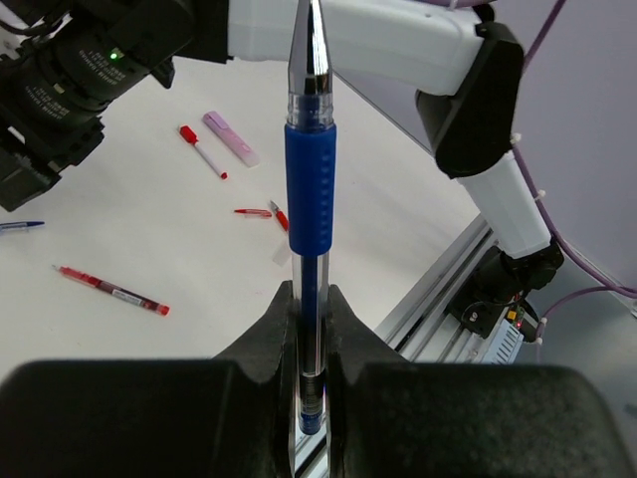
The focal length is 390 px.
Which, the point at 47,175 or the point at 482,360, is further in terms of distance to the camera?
the point at 482,360

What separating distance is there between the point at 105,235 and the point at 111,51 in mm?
235

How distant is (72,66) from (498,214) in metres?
0.41

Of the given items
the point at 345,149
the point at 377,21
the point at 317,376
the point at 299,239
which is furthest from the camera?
the point at 345,149

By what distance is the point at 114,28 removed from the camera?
9.78 inches

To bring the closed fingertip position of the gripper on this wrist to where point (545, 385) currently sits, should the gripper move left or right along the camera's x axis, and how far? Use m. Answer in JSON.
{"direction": "right", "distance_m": 0.022}

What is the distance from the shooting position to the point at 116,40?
10.02 inches

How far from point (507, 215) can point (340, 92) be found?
52.0 cm

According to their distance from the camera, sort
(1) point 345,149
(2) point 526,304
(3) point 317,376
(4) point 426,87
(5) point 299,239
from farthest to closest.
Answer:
(1) point 345,149 > (2) point 526,304 > (4) point 426,87 > (3) point 317,376 > (5) point 299,239

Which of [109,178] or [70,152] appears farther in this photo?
[109,178]

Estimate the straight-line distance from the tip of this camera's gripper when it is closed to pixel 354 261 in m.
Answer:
0.41

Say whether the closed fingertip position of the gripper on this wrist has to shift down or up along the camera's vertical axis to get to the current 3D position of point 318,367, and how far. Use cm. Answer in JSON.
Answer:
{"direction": "down", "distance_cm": 1.8}

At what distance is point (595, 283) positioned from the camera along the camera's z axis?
29.65 inches

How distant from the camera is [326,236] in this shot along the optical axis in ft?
0.29

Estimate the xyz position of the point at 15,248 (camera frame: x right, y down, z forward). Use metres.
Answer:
(-0.311, 0.006, 0.391)

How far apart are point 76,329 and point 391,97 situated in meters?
0.78

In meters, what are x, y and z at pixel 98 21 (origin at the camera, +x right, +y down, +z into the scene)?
(-0.148, -0.147, 0.255)

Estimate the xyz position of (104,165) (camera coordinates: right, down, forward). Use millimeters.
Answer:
(-276, -98, 492)

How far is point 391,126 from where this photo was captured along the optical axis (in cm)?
81.9

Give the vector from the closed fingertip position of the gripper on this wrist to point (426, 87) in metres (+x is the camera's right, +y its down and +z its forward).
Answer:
(0.085, -0.141, 0.152)

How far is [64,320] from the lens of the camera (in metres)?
0.37

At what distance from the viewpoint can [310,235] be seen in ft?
0.29

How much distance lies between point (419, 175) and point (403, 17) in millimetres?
501

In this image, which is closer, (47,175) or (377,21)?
(377,21)

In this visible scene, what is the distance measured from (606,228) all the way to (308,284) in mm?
864

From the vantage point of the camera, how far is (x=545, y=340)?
599mm

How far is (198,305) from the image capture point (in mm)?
428
